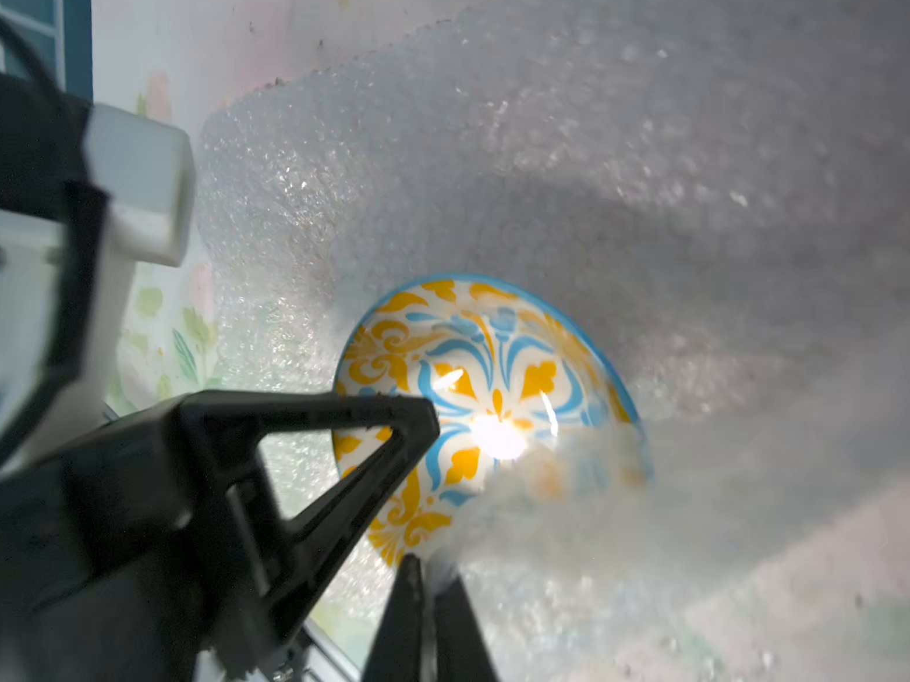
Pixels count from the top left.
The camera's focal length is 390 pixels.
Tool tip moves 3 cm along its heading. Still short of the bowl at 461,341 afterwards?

Yes

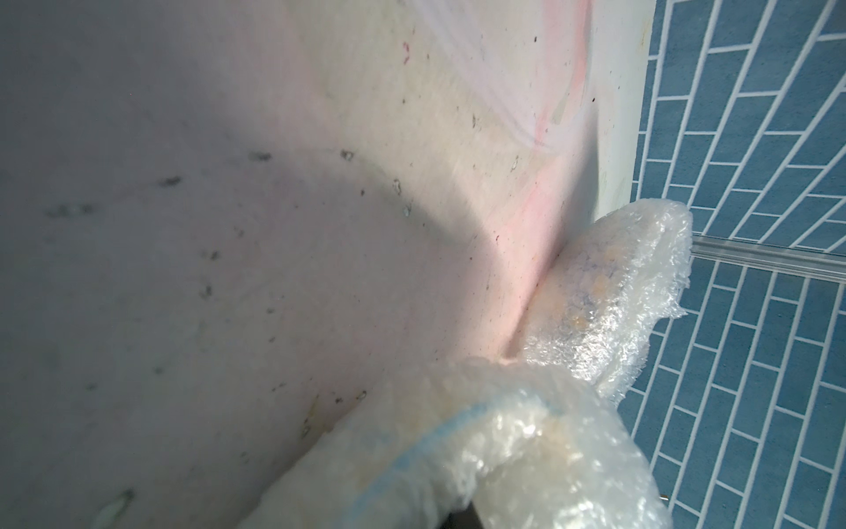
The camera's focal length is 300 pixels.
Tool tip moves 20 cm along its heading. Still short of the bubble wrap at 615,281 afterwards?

No

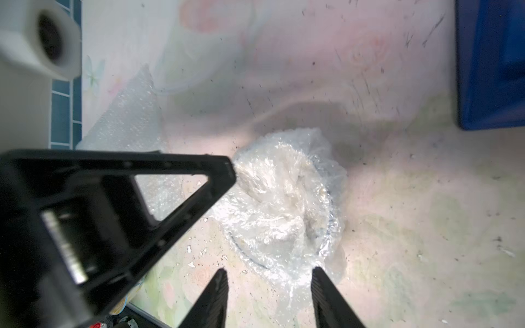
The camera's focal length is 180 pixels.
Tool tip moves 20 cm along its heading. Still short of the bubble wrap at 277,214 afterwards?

No

